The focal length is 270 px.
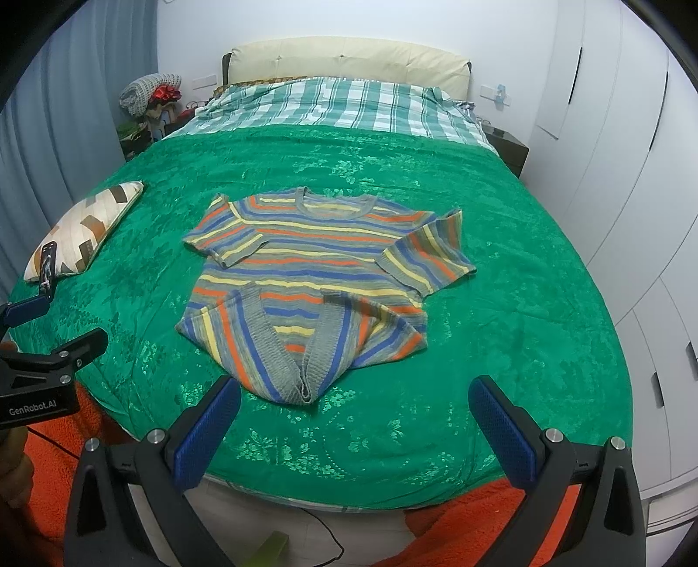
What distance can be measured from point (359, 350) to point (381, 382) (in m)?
0.047

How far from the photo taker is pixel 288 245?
46.0 cm

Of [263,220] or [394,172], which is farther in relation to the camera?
[394,172]

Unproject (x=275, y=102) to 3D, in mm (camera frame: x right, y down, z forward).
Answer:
(-448, -1152, 1195)

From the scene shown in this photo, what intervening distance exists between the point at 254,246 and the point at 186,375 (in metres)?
0.254

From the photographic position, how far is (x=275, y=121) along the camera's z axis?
3.520 ft

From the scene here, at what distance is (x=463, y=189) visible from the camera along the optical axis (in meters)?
0.641

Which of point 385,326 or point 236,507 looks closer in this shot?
point 385,326

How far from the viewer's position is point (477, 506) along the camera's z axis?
0.684ft

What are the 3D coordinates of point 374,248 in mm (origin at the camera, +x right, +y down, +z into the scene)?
(39, -91, 462)

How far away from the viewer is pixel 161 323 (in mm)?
335

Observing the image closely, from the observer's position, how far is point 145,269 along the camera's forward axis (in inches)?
15.84

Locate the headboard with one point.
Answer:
(349, 59)

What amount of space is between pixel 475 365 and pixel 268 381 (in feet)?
0.878

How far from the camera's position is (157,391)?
0.919ft

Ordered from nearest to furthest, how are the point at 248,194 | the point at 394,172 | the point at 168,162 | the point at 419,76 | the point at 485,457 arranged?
the point at 485,457, the point at 248,194, the point at 394,172, the point at 168,162, the point at 419,76

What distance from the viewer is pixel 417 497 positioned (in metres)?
0.260

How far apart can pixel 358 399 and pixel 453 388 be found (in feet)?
0.396
